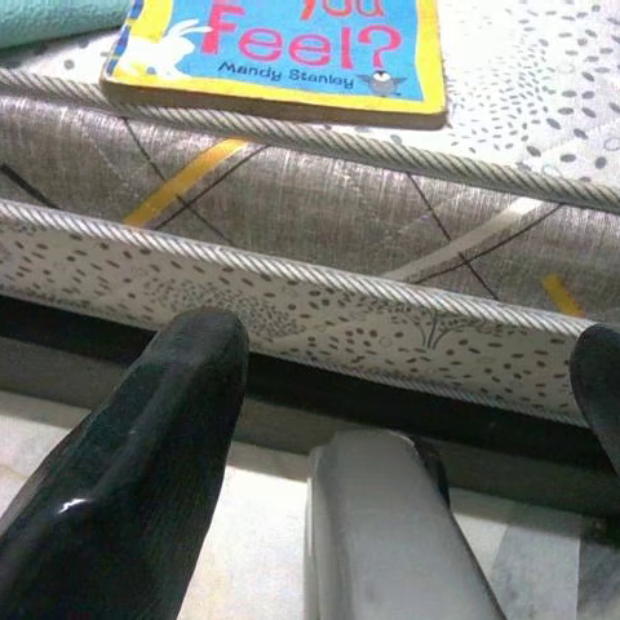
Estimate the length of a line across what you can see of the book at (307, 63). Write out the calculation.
Real span ≈ 17.5 cm
Endpoints: (106, 63), (441, 63)
Span in the image = 441 - 106 = 335 px
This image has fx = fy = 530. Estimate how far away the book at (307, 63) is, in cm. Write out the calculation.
Depth = focal length * real span / span in the image = 530 * 17.5 / 335 = 27.7 cm
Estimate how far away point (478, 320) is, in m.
0.301
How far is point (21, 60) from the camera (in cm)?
28.8
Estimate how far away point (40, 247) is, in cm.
34.7
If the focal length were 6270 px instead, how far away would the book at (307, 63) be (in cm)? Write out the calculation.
Depth = focal length * real span / span in the image = 6270 * 17.5 / 335 = 327.5 cm
